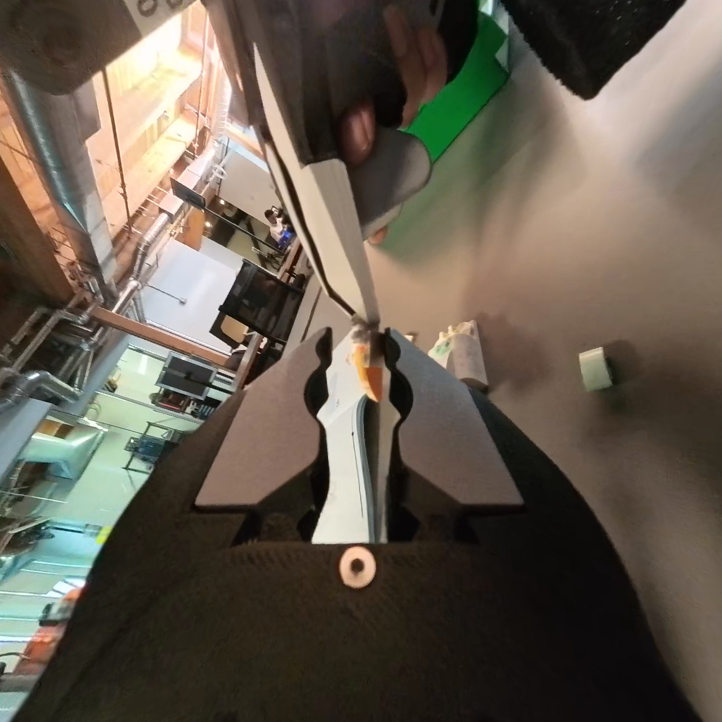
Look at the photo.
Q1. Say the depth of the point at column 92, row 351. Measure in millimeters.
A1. 4624

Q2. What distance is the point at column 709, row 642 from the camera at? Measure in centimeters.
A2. 7

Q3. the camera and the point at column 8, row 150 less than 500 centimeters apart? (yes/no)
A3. Yes.

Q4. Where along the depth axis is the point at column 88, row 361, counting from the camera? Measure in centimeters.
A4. 467

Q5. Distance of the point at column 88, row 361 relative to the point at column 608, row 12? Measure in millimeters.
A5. 6263

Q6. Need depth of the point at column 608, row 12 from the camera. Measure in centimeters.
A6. 11

